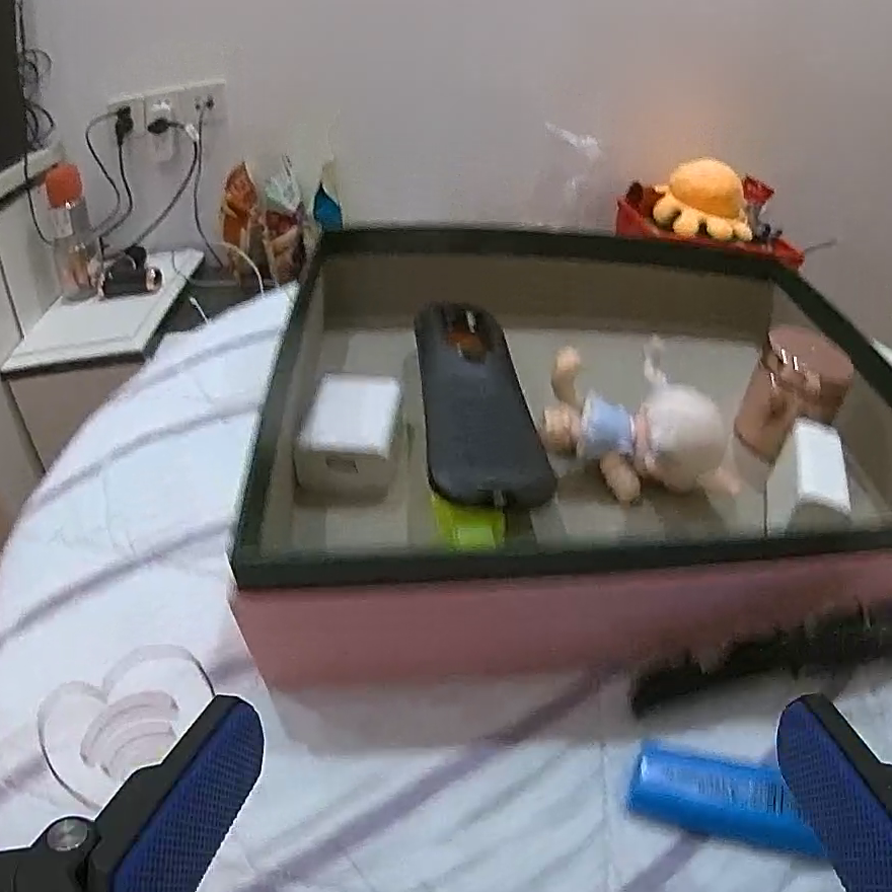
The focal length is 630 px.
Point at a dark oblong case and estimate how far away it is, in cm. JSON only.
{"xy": [485, 406], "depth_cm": 24.3}
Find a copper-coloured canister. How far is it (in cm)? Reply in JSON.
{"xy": [799, 386], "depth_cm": 25.4}
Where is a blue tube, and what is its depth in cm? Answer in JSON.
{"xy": [718, 802], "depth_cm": 15.9}
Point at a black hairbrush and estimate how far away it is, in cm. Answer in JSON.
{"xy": [784, 655], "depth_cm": 19.0}
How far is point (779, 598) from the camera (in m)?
0.19
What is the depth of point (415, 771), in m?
0.17
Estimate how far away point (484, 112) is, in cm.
98.6
